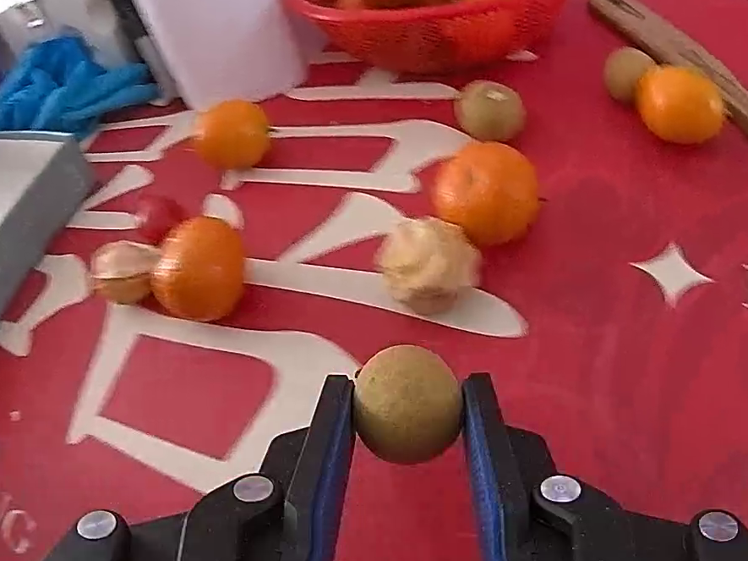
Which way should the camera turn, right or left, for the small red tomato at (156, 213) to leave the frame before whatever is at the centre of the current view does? Right.
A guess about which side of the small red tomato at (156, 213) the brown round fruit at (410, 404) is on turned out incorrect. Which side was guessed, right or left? Left.
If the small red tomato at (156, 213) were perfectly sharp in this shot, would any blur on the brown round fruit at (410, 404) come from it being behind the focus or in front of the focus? In front of the focus.
